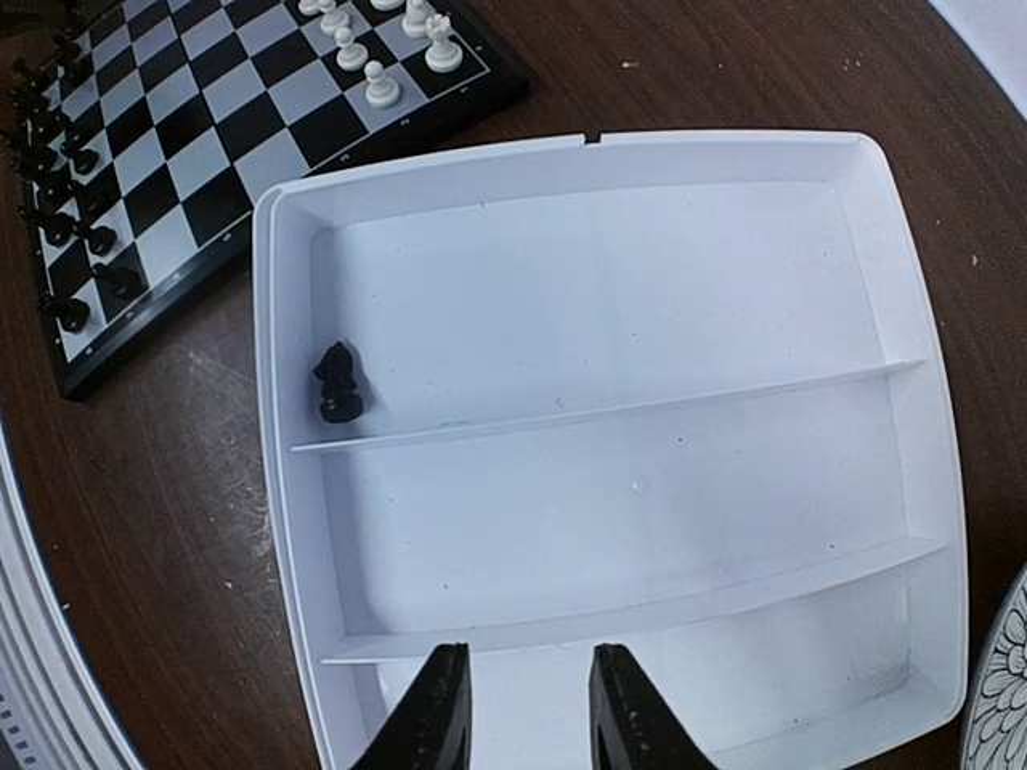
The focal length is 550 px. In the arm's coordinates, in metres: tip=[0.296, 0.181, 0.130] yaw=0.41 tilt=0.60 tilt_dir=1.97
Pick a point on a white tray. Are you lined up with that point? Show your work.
White tray: pixel (653, 429)
Where the gripper would land, going straight down: (527, 575)
Error right in the image: about 0.052 m
Error up in the image: about 0.057 m
Image right, in the arm's axes = (cos(yaw), sin(yaw)) = (cos(0.41), sin(0.41)) = (0.917, 0.399)
Image up, in the arm's axes = (-sin(yaw), cos(yaw)) = (-0.399, 0.917)
Move = error right * image right + error up * image up = 0.052 * (0.917, 0.399) + 0.057 * (-0.399, 0.917) = (0.025, 0.073) m
Target = tip + move = (0.296, 0.181) + (0.025, 0.073) = (0.321, 0.254) m
Length of the move = sqrt(0.025^2 + 0.073^2) = 0.077 m
Lined up (within 0.02 m)? 0.077 >= 0.02, so no
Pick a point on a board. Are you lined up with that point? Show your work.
Board: pixel (212, 103)
Where the gripper would land, going straight down: (527, 575)
Error right in the image: about -0.162 m
Error up in the image: about 0.225 m
Image right, in the arm's axes = (cos(yaw), sin(yaw)) = (cos(0.41), sin(0.41)) = (0.917, 0.399)
Image up, in the arm's axes = (-sin(yaw), cos(yaw)) = (-0.399, 0.917)
Move = error right * image right + error up * image up = -0.162 * (0.917, 0.399) + 0.225 * (-0.399, 0.917) = (-0.238, 0.142) m
Target = tip + move = (0.296, 0.181) + (-0.238, 0.142) = (0.058, 0.323) m
Length of the move = sqrt((-0.238)^2 + 0.142^2) = 0.277 m
Lined up (within 0.02 m)? 0.277 >= 0.02, so no
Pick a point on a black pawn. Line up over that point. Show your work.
Black pawn: pixel (125, 284)
Where the gripper would land, going straight down: (527, 575)
Error right in the image: about -0.188 m
Error up in the image: about 0.123 m
Image right, in the arm's axes = (cos(yaw), sin(yaw)) = (cos(0.41), sin(0.41)) = (0.917, 0.399)
Image up, in the arm's axes = (-sin(yaw), cos(yaw)) = (-0.399, 0.917)
Move = error right * image right + error up * image up = -0.188 * (0.917, 0.399) + 0.123 * (-0.399, 0.917) = (-0.221, 0.038) m
Target = tip + move = (0.296, 0.181) + (-0.221, 0.038) = (0.075, 0.219) m
Length of the move = sqrt((-0.221)^2 + 0.038^2) = 0.224 m
Lined up to begin with (within 0.02 m)? 0.224 >= 0.02, so no
